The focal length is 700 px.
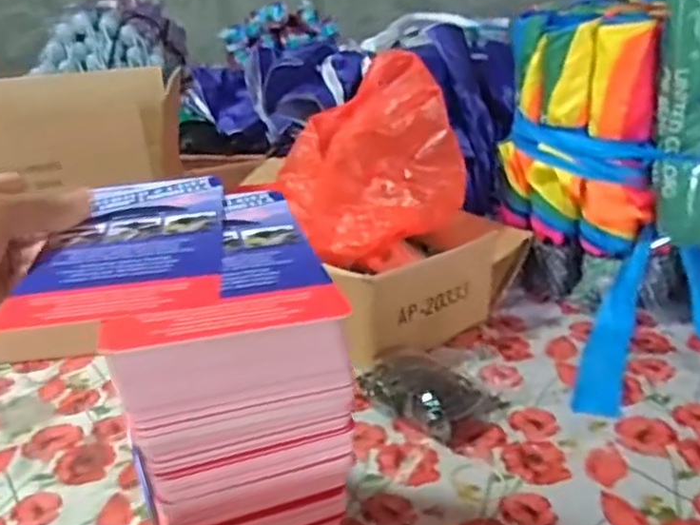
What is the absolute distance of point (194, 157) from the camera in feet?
3.41

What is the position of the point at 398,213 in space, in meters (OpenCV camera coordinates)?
(0.046, -0.048, 0.688)

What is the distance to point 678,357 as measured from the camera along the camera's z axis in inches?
26.17

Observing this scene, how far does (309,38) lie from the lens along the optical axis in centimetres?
132.4

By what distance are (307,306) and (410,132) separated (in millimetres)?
497

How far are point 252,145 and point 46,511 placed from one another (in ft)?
2.23

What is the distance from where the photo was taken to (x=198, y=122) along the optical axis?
111.7 cm

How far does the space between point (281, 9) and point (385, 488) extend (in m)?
1.02

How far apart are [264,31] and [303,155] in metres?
0.62

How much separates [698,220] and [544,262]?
0.531 ft

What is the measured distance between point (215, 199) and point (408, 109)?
0.39 m

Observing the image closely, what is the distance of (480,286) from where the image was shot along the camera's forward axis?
725 millimetres

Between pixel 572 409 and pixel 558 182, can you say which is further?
pixel 558 182

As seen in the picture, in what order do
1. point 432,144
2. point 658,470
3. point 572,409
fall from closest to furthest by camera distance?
point 658,470 → point 572,409 → point 432,144

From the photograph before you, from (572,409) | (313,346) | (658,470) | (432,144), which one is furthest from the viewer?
(432,144)

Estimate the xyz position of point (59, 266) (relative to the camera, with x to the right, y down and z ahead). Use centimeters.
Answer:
(-13.3, 0.2, 31.3)

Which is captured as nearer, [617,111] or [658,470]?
[658,470]

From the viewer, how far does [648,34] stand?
2.130 feet

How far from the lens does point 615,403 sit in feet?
2.01

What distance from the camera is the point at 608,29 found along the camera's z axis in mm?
662

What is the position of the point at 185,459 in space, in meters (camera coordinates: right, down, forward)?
(-0.066, 0.079, 0.278)

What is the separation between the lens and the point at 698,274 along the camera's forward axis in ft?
2.42

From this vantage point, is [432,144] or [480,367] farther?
[432,144]
